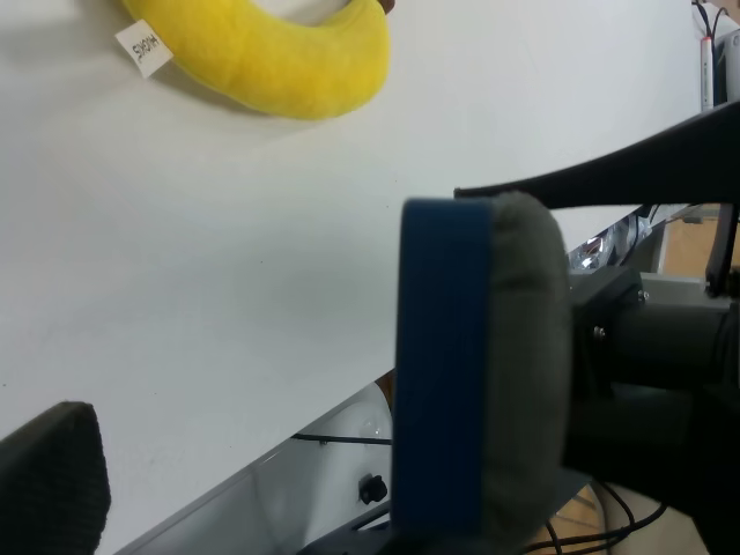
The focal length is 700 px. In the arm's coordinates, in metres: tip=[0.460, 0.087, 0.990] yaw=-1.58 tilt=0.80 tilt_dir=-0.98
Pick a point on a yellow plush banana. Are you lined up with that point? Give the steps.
Yellow plush banana: at (283, 68)
Spot straight below the gripper: (395, 442)
Offset right in the picture ≈ 0.110 m (measured parallel to the ground, though from here the point appears left of the landing spot)
Offset up in the picture ≈ 0.130 m
Picture right, in the arm's axes = (cos(yaw), sin(yaw)) = (cos(-1.58), sin(-1.58)) = (-0.009, -1.000)
Picture up, in the arm's axes = (-sin(yaw), cos(yaw)) = (1.000, -0.009)
Move = offset right * picture right + offset up * picture up = 0.110 * (-0.009, -1.000) + 0.130 * (1.000, -0.009) = (0.129, -0.111) m
New position = tip + move = (0.460, 0.087) + (0.129, -0.111) = (0.589, -0.024) m
Distance to move = sqrt(0.129^2 + (-0.111)^2) = 0.170 m
Lined up (within 0.02 m)? 0.170 >= 0.02, so no
